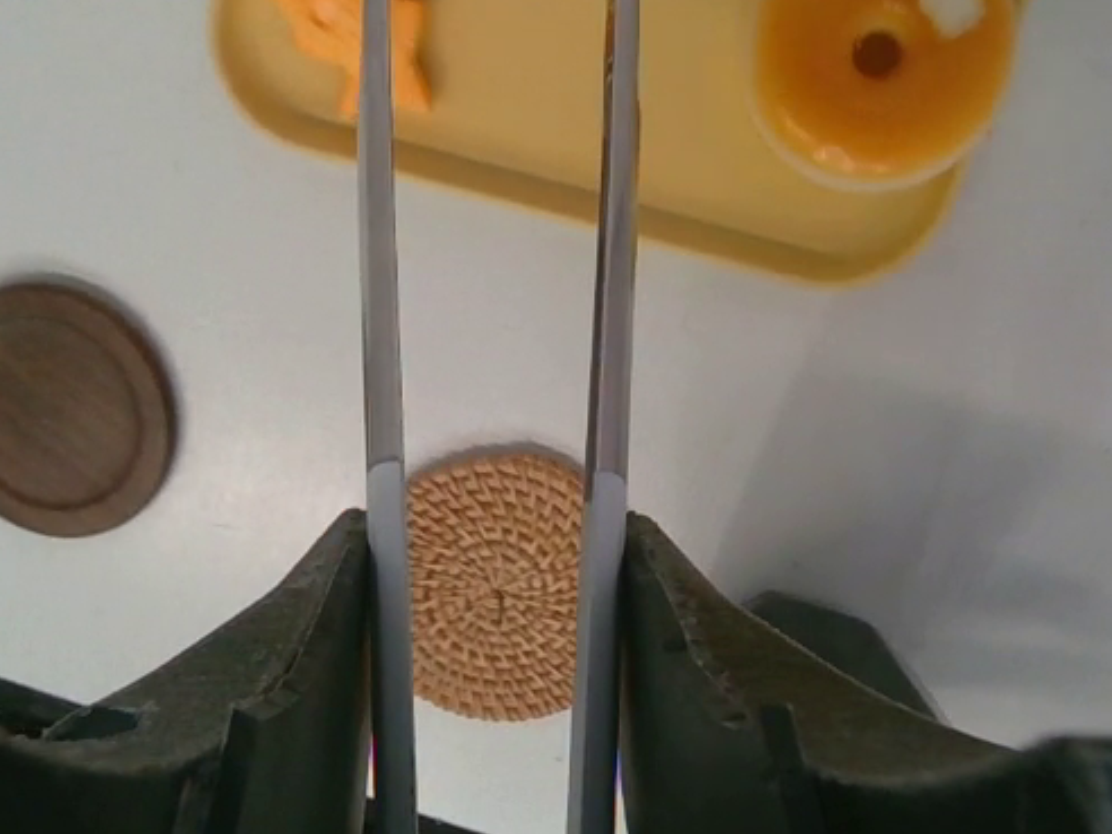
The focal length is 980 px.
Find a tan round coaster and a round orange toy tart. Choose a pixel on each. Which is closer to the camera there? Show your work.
Tan round coaster: pixel (493, 502), depth: about 32.3 cm
Round orange toy tart: pixel (887, 12), depth: about 24.7 cm
Depths: 24.7 < 32.3
Closer: round orange toy tart
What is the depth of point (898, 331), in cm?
29.7
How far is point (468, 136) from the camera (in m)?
0.295
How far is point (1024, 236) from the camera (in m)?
0.286
